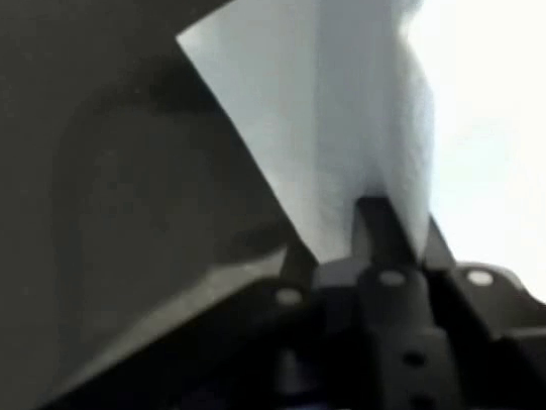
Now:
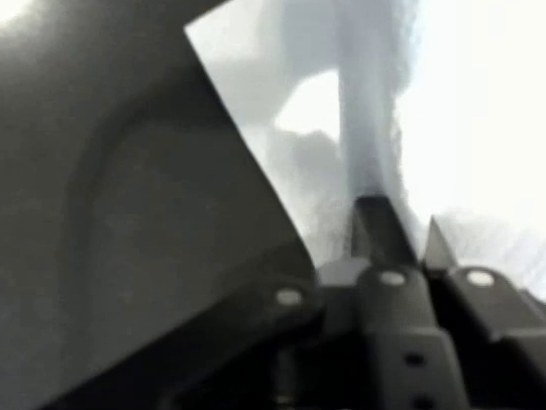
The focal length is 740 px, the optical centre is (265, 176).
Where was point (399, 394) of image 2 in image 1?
on the gripper
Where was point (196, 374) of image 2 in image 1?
on the gripper
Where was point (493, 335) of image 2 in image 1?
on the gripper
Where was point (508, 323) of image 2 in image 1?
on the gripper
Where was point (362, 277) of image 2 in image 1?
on the gripper
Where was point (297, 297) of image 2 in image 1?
on the gripper
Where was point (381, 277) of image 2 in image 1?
on the gripper
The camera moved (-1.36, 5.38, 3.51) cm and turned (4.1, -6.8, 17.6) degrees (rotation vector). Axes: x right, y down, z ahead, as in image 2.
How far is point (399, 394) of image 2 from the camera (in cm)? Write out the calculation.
In image 1: it moves with the camera, so can't triangulate
Depth by eye ~ 9.1 cm
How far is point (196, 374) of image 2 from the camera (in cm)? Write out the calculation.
In image 1: it moves with the camera, so can't triangulate
Depth by eye ~ 10.0 cm
